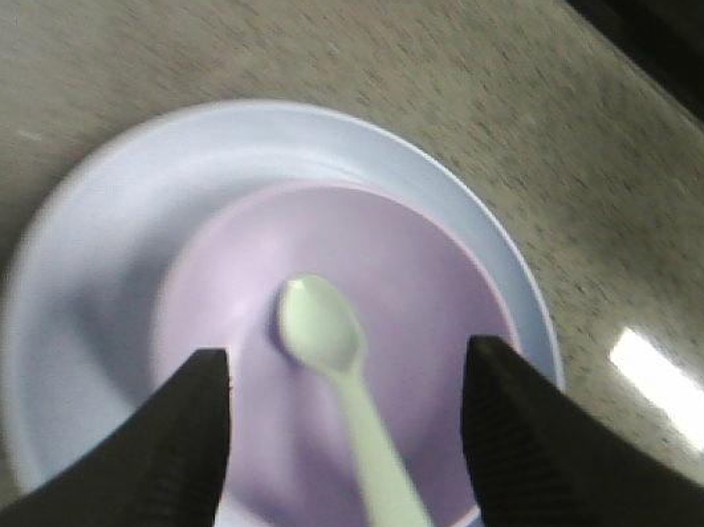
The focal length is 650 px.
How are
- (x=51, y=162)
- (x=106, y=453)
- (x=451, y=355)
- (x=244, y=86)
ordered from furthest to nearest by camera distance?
(x=244, y=86), (x=51, y=162), (x=451, y=355), (x=106, y=453)

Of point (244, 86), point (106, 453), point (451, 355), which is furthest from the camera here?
point (244, 86)

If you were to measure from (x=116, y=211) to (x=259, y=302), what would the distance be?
0.072 meters

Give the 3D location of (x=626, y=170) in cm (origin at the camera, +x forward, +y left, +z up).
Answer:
(39.9, -16.6, 5.7)

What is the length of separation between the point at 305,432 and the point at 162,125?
146 millimetres

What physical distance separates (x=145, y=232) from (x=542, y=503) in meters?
0.232

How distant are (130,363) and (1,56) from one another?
0.166 meters

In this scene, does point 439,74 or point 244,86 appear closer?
point 244,86

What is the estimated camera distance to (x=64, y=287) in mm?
255

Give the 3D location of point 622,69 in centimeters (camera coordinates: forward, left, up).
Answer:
(43.4, -18.0, 13.0)

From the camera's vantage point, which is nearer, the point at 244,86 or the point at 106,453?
the point at 106,453

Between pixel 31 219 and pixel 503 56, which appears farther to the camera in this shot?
pixel 503 56

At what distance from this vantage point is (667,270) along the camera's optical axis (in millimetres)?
377

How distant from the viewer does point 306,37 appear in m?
0.368

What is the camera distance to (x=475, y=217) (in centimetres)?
31.5

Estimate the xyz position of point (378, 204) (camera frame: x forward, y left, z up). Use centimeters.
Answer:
(26.6, -1.1, 2.4)

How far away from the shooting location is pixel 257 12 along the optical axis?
36.5 centimetres

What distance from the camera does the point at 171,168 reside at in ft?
0.952

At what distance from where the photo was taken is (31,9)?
1.056 feet

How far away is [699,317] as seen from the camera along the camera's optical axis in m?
0.371

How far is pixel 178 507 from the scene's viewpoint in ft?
0.291

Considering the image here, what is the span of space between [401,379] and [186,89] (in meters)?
0.181

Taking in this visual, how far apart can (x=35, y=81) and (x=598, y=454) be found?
1.008 ft
